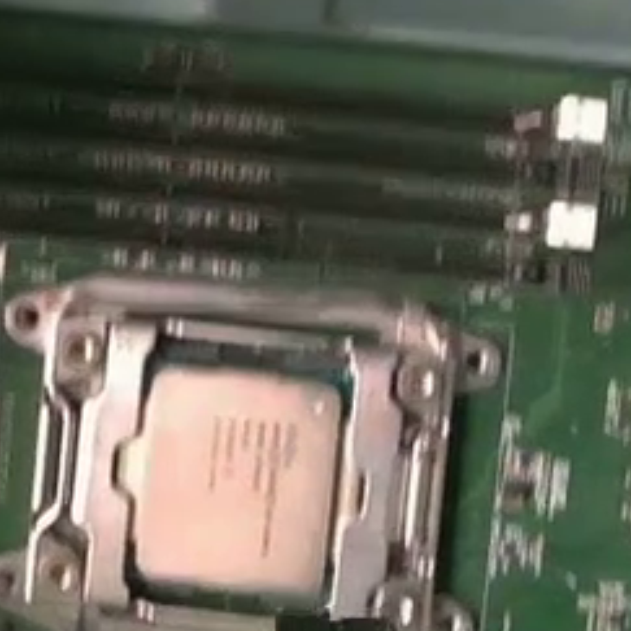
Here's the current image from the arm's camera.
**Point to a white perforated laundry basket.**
not in the image

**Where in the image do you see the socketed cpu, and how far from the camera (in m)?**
237,479, 0.211 meters

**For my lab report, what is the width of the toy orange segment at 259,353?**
no toy orange segment visible

